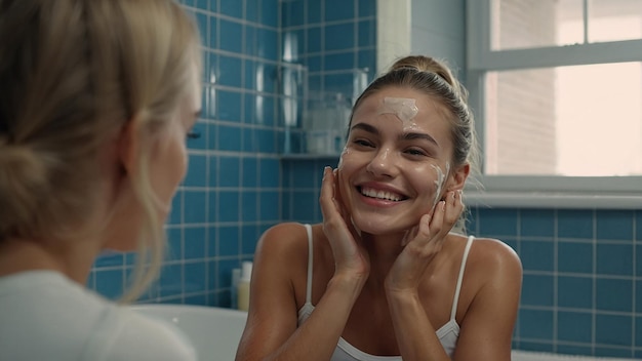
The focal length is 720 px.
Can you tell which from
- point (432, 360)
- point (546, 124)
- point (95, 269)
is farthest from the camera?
point (546, 124)

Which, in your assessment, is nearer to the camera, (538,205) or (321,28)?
(538,205)

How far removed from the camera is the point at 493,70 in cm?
258

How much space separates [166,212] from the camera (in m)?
0.71

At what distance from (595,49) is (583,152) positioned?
0.35m

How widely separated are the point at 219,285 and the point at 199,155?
1.51 feet

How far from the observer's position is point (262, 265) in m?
1.46

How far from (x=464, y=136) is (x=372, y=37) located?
1.09m

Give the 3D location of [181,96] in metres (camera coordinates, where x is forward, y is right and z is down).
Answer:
(0.64, -0.13, -0.08)

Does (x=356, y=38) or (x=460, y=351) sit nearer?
(x=460, y=351)

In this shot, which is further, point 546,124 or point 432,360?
point 546,124

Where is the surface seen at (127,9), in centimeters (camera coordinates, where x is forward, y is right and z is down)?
(59, -16, -14)

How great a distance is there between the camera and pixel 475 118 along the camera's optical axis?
2592 millimetres

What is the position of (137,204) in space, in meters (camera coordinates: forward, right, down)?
(0.66, -0.17, 0.02)

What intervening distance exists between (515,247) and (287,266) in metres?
1.03

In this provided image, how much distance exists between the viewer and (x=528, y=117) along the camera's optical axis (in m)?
2.56

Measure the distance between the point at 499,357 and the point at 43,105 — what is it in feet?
3.43

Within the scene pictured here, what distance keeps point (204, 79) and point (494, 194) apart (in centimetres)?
102

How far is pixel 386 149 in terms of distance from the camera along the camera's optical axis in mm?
1411

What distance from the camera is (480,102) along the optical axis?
2607mm

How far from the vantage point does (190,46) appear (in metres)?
0.65

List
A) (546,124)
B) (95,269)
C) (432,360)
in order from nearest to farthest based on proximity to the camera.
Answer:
(432,360) → (95,269) → (546,124)

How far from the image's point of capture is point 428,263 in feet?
4.66
